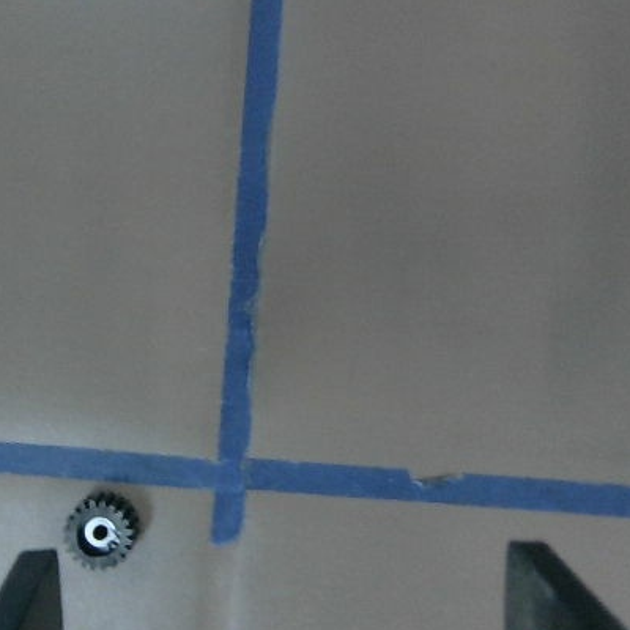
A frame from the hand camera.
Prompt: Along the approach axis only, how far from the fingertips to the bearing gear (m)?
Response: Approximately 0.067 m.

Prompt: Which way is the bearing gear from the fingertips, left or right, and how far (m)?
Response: 0.050 m left, roughly.

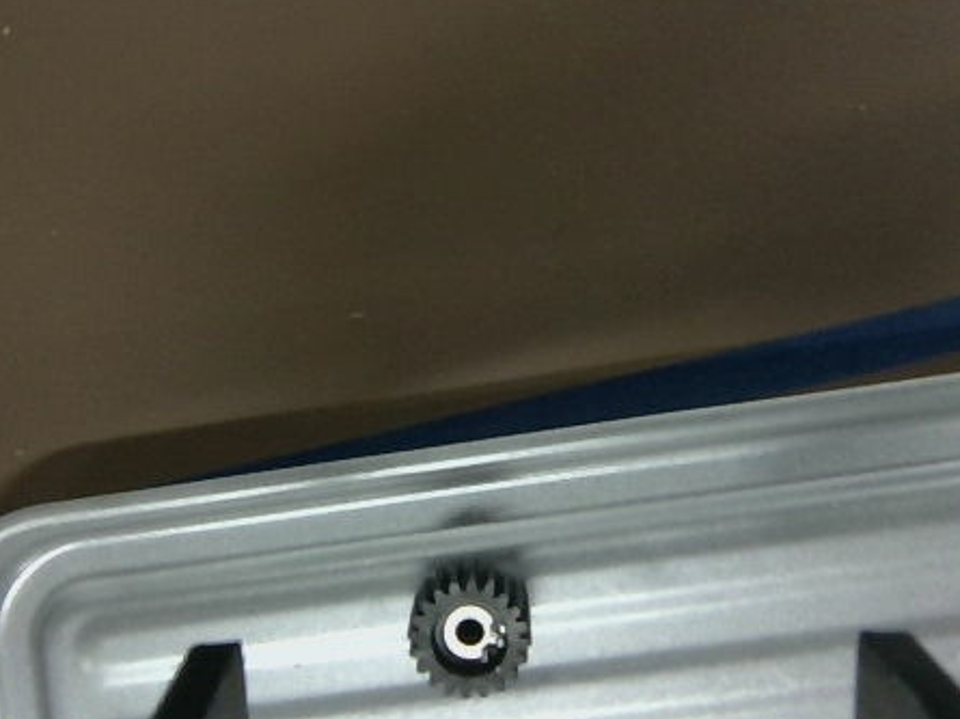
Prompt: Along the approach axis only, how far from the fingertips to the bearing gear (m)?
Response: Approximately 0.023 m.

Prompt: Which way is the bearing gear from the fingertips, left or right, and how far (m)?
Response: 0.012 m left, roughly.

